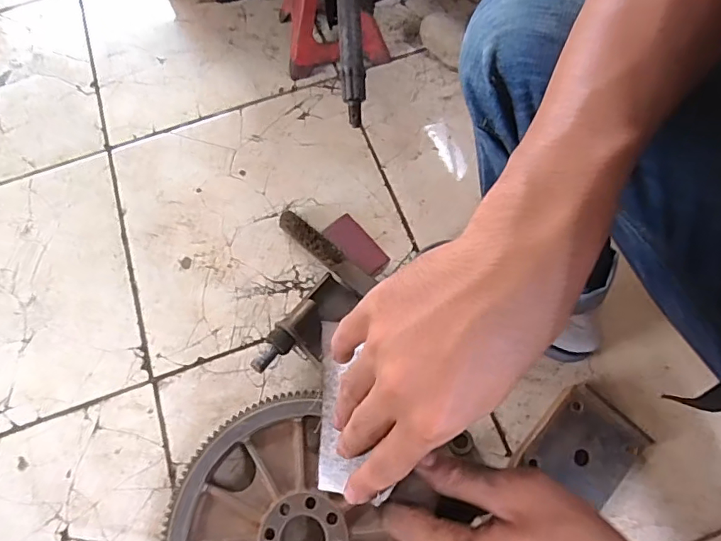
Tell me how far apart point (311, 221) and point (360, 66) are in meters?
0.263

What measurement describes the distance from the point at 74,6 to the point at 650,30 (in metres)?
1.065

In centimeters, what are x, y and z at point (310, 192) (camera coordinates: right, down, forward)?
(-7.8, -12.2, 78.7)

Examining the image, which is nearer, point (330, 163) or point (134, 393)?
point (134, 393)

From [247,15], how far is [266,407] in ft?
2.331

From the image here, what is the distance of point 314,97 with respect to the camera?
33.61 inches

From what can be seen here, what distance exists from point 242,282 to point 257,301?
0.124 ft

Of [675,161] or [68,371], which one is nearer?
[675,161]

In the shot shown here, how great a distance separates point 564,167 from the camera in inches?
8.29

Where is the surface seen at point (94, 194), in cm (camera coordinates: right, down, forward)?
(-42.0, -12.1, 79.7)

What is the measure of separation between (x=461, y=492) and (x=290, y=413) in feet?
1.291

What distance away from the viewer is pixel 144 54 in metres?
0.904

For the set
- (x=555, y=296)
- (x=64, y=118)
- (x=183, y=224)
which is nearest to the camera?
(x=555, y=296)

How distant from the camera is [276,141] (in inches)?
32.55

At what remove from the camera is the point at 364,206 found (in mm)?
771

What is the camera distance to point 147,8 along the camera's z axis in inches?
37.53

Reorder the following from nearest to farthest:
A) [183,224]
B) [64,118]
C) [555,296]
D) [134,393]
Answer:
[555,296] → [134,393] → [183,224] → [64,118]

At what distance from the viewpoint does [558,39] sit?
0.295m

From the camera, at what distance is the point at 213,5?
0.936 m

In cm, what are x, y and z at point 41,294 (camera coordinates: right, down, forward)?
(-46.5, 3.5, 73.5)

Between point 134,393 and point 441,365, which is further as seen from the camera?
point 134,393

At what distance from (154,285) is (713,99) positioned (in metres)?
0.686

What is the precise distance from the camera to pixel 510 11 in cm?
30.6
